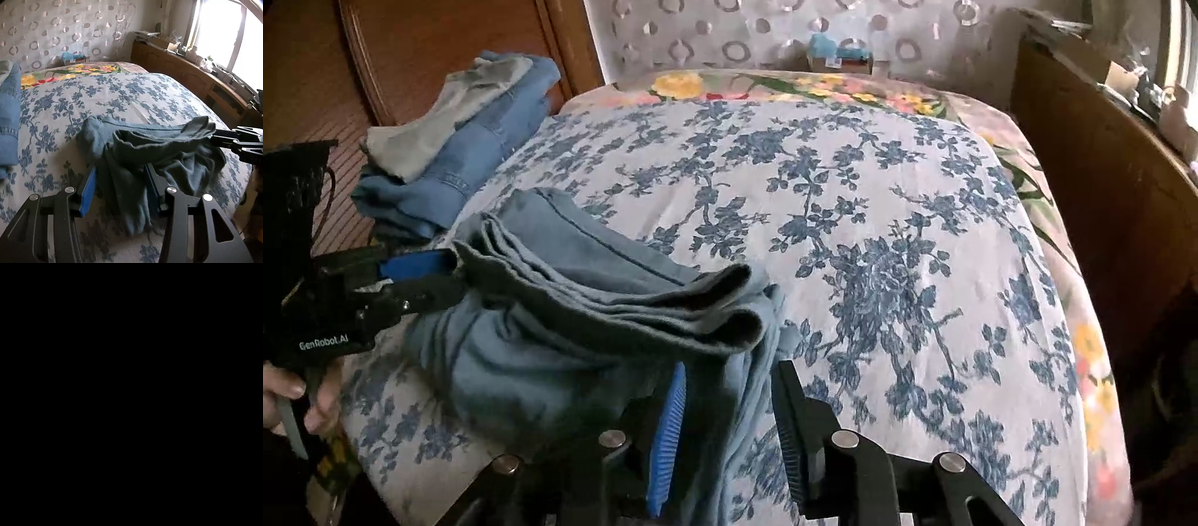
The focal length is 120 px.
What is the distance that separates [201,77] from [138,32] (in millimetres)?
1278

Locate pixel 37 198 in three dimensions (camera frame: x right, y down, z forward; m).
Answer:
(-0.059, 0.043, 0.054)

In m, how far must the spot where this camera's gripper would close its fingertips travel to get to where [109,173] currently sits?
0.01

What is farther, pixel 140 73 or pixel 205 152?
pixel 140 73

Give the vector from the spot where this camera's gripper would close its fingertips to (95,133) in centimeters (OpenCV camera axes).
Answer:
(-3.2, -3.7, 2.2)

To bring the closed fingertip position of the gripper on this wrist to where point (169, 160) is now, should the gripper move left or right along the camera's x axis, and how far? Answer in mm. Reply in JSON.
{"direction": "right", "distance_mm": 57}

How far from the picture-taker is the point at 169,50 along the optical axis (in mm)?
1382

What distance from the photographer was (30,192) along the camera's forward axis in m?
0.10

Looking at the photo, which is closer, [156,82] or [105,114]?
[105,114]

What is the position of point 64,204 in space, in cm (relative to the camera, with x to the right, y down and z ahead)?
(-3.8, 4.2, 5.5)

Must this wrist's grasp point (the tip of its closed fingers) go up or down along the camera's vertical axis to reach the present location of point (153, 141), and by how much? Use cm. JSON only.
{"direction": "up", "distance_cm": 2.8}

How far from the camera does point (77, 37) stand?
125.2cm

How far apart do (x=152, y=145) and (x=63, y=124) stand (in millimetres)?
147

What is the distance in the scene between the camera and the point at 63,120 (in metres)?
0.19

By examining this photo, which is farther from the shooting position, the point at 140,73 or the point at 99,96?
the point at 140,73

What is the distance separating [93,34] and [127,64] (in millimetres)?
780

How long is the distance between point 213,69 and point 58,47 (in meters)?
2.07

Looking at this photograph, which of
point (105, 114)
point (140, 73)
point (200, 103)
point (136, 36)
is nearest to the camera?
point (105, 114)

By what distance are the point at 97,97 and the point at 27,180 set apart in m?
0.21

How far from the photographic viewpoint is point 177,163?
13.8 cm

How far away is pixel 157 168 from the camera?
135 millimetres

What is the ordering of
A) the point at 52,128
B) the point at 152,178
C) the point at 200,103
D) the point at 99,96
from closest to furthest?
the point at 152,178 → the point at 52,128 → the point at 99,96 → the point at 200,103

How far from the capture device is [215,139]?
17.9cm

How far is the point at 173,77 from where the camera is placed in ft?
4.67

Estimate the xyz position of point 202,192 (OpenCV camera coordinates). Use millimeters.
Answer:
(104, 85, 143)

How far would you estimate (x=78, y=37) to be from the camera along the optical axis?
1260mm

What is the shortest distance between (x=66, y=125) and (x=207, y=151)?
236 mm
